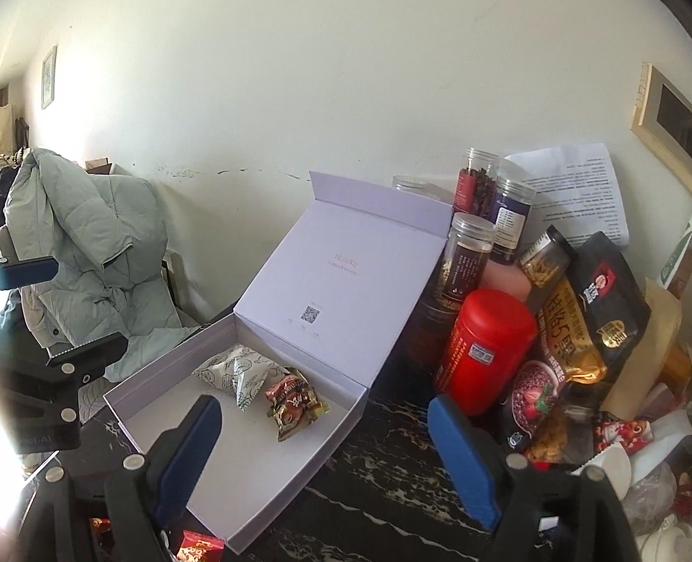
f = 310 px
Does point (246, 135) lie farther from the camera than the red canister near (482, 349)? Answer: Yes
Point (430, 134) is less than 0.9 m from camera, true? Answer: Yes
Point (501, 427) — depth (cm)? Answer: Approx. 34.0 cm
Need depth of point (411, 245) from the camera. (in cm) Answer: Approx. 41.1 cm
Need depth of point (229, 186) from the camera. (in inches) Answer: Approx. 26.6 in
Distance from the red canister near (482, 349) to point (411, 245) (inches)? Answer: Approx. 6.6 in
